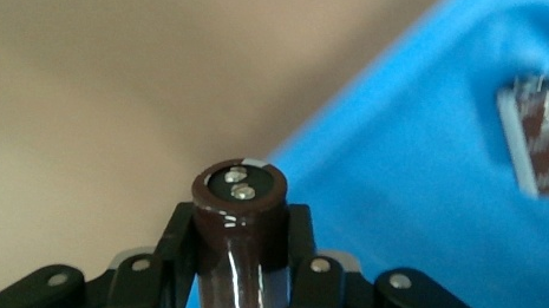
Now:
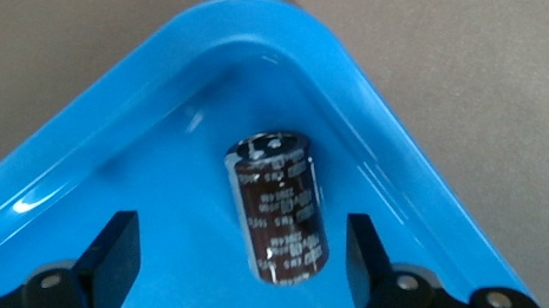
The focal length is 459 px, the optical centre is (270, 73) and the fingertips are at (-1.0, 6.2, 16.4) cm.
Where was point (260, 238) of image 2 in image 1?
[540, 161]
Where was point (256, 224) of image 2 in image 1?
[536, 150]
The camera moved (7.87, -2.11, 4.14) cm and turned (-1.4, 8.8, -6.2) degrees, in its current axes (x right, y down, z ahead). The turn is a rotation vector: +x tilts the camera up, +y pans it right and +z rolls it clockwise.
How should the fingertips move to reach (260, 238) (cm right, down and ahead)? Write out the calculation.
In image 1: (540, 161)
Lens distortion: small
Without the rotation = (540, 161) rotated by (1.4, -8.8, 6.2) degrees = (442, 166)
Disparity in x = 442 - 260 = 182 px
Pixels from centre = 442 - 270 = 172 px
Depth = (focal length * move right - pixels from centre * move ahead) / disparity = (459 * 7.87 - 172 * 4.14) / 182 = (3612.33 - 712.08) / 182 = 2900.25 / 182 = 15.9 cm
Right of the camera = (x - centre x) * depth / focal length = (260 - 270) * 15.9 / 459 = -0.3 cm
Down from the camera = (y - centre y) * depth / focal length = (238 - 73) * 15.9 / 459 = 5.7 cm
Offset = (right, down, depth) - fingertips = (-0.3, 5.7, 15.9) - (-1.0, 6.2, 16.4) = (0.7, -0.5, -0.5) cm
Would the fingertips close on that exact spot? yes
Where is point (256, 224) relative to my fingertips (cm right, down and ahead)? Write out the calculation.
In image 1: (536, 150)
Lens distortion: small
Without the rotation = (536, 150) rotated by (1.4, -8.8, 6.2) degrees = (440, 156)
Disparity in x = 440 - 256 = 184 px
Pixels from centre = 440 - 270 = 170 px
Depth = (focal length * move right - pixels from centre * move ahead) / disparity = (459 * 7.87 - 170 * 4.14) / 184 = (3612.33 - 703.8) / 184 = 2908.53 / 184 = 15.8 cm
Right of the camera = (x - centre x) * depth / focal length = (256 - 270) * 15.8 / 459 = -0.5 cm
Down from the camera = (y - centre y) * depth / focal length = (224 - 73) * 15.8 / 459 = 5.2 cm
Offset = (right, down, depth) - fingertips = (-0.5, 5.2, 15.8) - (-1.0, 6.2, 16.4) = (0.5, -1.0, -0.6) cm
Would the fingertips close on that exact spot? maybe
